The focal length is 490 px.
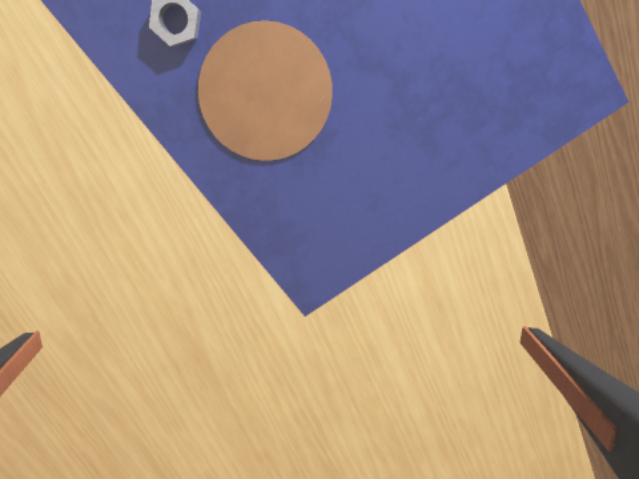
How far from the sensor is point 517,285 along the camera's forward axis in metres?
0.456

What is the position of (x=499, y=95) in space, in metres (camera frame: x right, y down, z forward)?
(0.140, -0.113, 0.396)

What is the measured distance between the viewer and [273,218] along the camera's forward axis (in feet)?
1.362

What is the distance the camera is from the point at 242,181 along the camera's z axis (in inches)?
15.82

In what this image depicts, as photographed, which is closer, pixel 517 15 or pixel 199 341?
pixel 517 15

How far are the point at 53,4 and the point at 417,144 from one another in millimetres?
293

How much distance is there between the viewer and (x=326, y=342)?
0.461 metres

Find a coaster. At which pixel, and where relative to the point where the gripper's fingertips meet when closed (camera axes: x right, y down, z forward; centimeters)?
[265,91], offset (-3.3, -13.5, 26.5)

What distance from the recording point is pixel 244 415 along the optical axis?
0.483 metres

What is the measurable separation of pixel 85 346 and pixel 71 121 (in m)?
0.205

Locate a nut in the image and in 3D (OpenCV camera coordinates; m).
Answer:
(161,28), at (-0.112, -0.149, 0.342)

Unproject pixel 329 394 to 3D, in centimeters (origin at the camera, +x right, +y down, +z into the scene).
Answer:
(0.9, 15.1, 48.2)

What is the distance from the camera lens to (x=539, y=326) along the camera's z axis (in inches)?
18.64

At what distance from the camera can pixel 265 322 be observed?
44.9 cm

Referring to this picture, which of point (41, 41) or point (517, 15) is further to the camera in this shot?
point (517, 15)

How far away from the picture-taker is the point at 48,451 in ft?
1.574

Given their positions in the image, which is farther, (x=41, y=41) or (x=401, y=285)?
(x=401, y=285)

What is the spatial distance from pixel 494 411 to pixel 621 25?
90.2cm

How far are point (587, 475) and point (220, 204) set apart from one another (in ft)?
1.573
